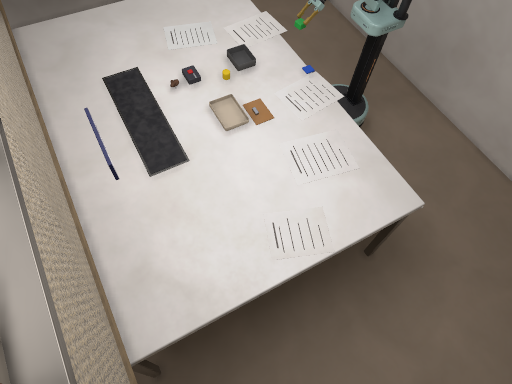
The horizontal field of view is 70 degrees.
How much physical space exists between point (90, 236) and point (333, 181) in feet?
3.99

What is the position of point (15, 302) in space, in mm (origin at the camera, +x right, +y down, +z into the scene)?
(-520, 239, 797)

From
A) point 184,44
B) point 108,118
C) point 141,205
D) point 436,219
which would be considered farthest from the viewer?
point 436,219

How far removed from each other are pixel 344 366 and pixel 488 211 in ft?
5.26

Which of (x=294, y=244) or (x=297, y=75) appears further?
(x=297, y=75)

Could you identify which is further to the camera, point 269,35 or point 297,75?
point 269,35

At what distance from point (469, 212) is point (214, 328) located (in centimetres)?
201.4

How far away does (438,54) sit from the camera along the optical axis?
118.52 inches

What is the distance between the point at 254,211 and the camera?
1810mm

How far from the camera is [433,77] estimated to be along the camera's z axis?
3144mm

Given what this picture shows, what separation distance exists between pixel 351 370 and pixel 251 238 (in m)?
1.09

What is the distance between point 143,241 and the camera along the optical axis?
5.587 feet

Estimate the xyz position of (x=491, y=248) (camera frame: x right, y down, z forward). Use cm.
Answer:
(165.6, 39.7, 259.1)

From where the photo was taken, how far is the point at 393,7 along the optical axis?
2.23 meters

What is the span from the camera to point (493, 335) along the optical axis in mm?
2296

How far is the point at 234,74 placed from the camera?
2272 millimetres

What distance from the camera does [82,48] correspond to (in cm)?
231.6

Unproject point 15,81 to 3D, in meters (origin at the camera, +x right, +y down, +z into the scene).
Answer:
(-1.172, -0.539, 1.795)

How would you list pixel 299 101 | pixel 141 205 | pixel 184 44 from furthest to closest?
pixel 184 44, pixel 299 101, pixel 141 205

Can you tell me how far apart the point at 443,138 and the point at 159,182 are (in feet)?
7.91

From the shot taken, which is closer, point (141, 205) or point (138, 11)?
point (141, 205)

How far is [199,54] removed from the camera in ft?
7.69

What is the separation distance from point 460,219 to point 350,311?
1118 millimetres
